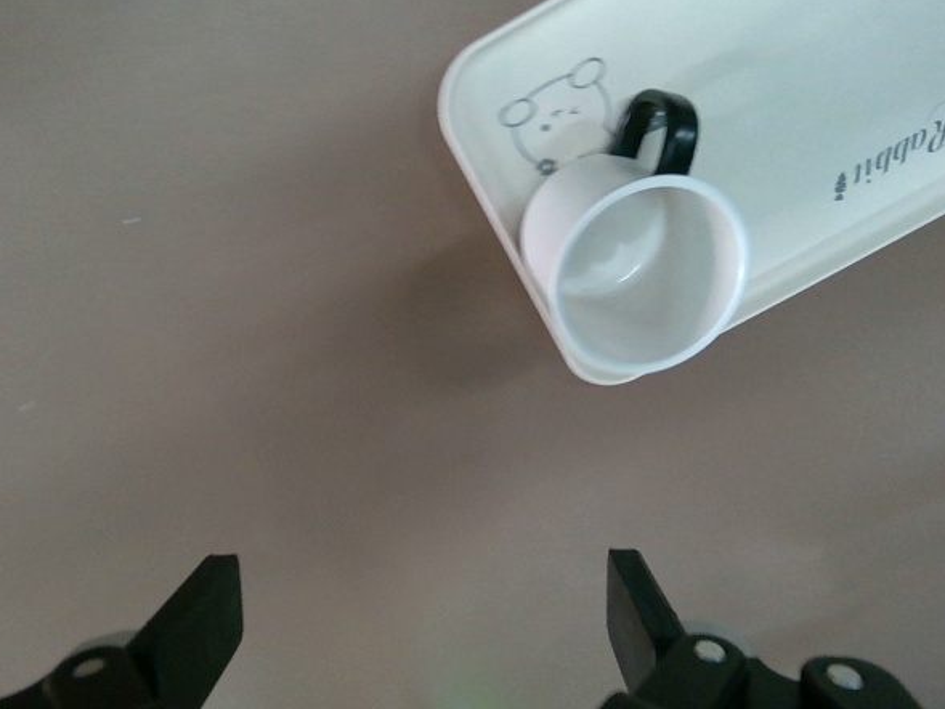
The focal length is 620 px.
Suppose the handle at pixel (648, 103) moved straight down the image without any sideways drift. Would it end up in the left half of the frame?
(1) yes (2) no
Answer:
(2) no
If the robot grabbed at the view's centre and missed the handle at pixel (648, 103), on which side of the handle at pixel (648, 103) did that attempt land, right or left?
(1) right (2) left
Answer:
(2) left
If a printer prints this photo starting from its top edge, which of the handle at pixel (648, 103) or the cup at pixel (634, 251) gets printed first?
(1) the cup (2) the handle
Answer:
(2) the handle
